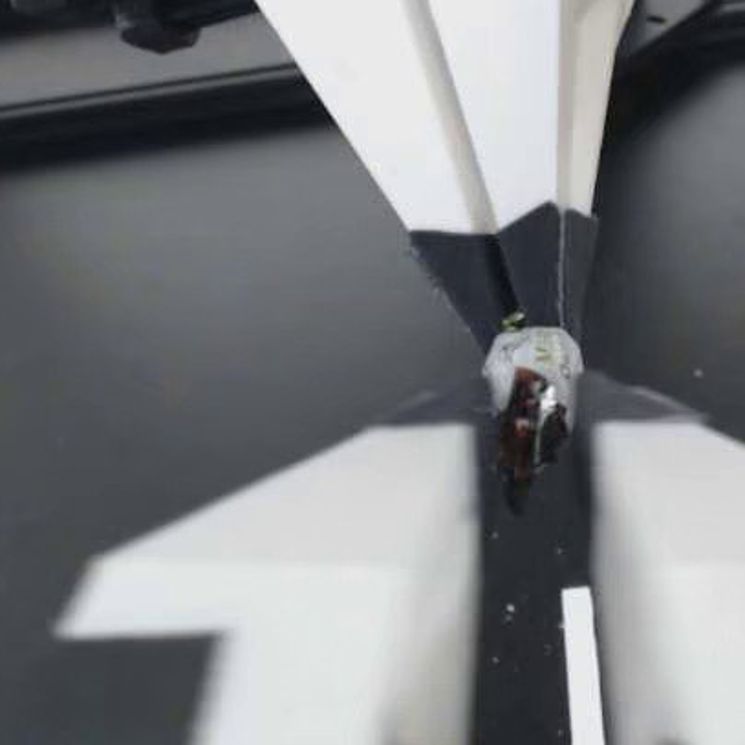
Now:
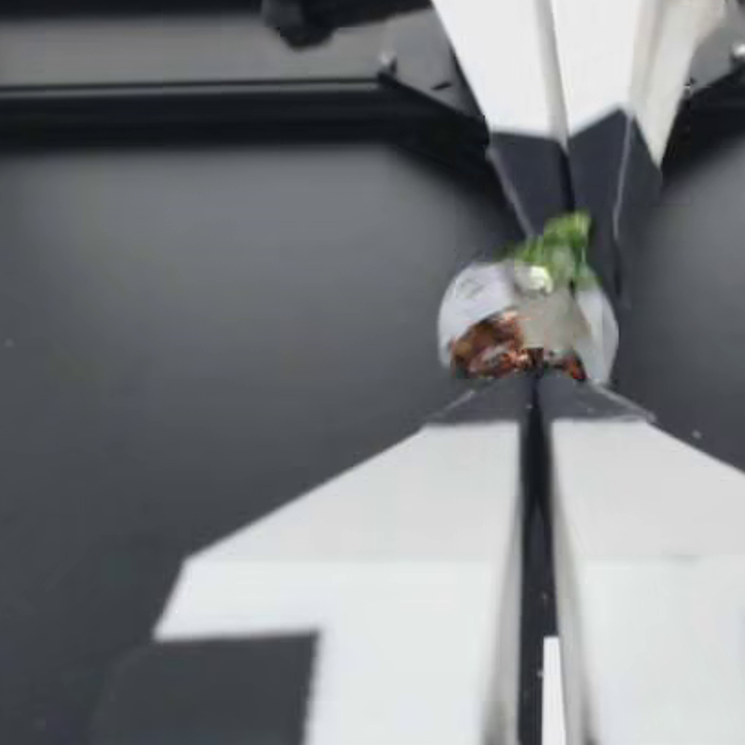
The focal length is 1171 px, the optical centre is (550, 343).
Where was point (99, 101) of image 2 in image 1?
[73, 113]
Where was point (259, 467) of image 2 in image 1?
[260, 457]
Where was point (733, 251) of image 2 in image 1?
[720, 186]
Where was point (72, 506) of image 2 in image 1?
[79, 516]
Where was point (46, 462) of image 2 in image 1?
[50, 475]
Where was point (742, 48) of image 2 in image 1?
out of view
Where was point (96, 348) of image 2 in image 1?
[90, 358]
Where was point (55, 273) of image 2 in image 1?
[45, 288]
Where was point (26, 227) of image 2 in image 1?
[13, 247]
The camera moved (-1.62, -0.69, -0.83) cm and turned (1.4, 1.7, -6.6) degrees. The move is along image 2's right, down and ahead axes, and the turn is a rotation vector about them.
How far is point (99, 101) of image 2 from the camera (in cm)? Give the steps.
In image 1: (73, 113)
Lens distortion: small
Without the rotation = (73, 113) rotated by (-1.4, -1.7, 6.6) degrees = (63, 84)
Disparity in x = 63 - 99 = -36 px
Pixels from centre = 63 - 550 = -487 px
Depth = (focal length × move right - pixels from centre × move ahead) / disparity = (1171 × (-1.62) - (-487) × (-0.83)) / (-36) = (-1897.02 - 404.21) / (-36) = -2301.23 / (-36) = 63.9 cm
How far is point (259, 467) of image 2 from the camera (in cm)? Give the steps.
In image 1: (260, 457)
Lens distortion: small
Without the rotation = (260, 457) rotated by (-1.4, -1.7, 6.6) degrees = (209, 450)
Disparity in x = 209 - 259 = -50 px
Pixels from centre = 209 - 550 = -341 px
Depth = (focal length × move right - pixels from centre × move ahead) / disparity = (1171 × (-1.62) - (-341) × (-0.83)) / (-50) = (-1897.02 - 283.03) / (-50) = -2180.05 / (-50) = 43.6 cm
